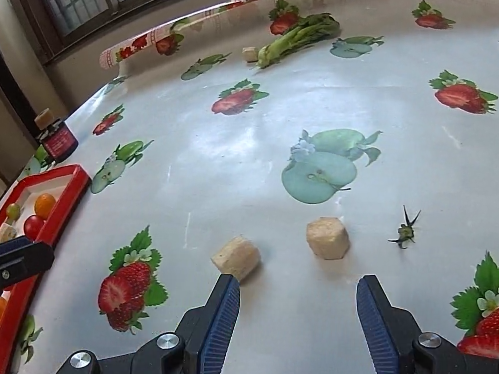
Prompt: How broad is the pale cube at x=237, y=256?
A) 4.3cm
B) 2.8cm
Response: B

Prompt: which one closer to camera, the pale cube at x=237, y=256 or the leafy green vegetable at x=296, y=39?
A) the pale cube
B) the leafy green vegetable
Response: A

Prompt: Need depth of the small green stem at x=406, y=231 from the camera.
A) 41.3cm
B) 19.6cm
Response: B

